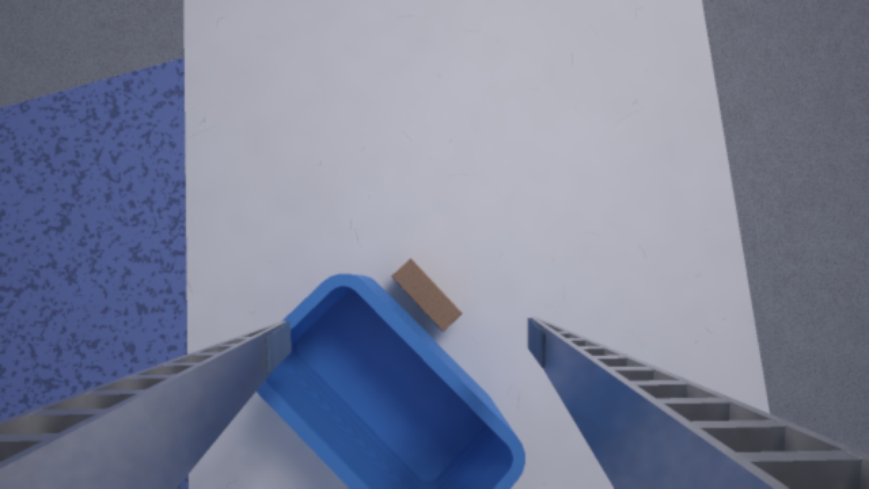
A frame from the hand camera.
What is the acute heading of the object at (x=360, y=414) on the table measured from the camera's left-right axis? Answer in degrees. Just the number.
45
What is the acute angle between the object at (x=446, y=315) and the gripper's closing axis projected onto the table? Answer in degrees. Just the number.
48
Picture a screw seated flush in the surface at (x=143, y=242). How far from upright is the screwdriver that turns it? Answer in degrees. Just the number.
0
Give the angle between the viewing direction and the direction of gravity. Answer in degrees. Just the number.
7
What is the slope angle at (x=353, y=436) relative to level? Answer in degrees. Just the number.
90
